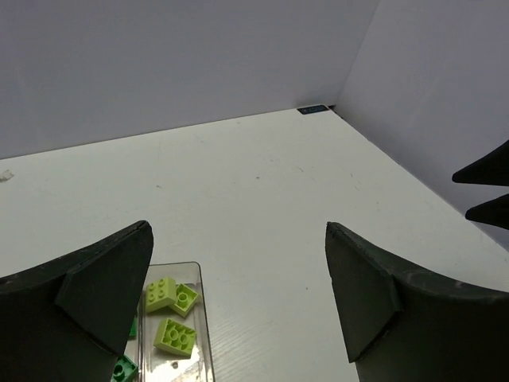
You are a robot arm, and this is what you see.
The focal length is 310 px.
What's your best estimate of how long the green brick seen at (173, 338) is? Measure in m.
0.05
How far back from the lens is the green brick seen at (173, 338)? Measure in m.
0.40
